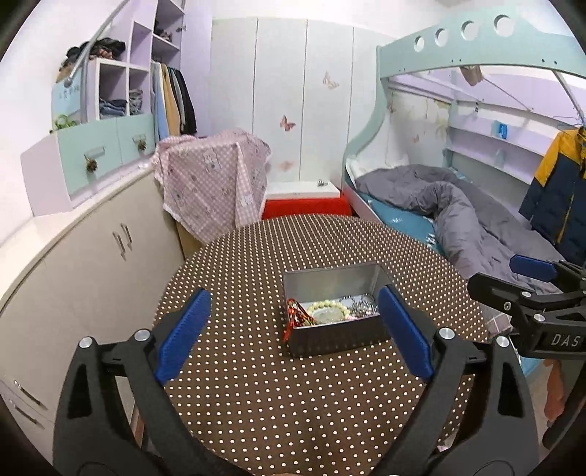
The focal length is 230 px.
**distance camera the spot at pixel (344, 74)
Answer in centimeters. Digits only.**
150.4

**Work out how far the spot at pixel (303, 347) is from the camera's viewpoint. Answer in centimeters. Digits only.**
23.4

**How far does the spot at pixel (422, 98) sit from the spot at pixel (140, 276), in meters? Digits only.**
2.469

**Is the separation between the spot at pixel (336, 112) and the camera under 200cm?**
yes

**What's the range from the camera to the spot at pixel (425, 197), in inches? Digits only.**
47.1

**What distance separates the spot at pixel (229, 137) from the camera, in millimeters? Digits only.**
1248

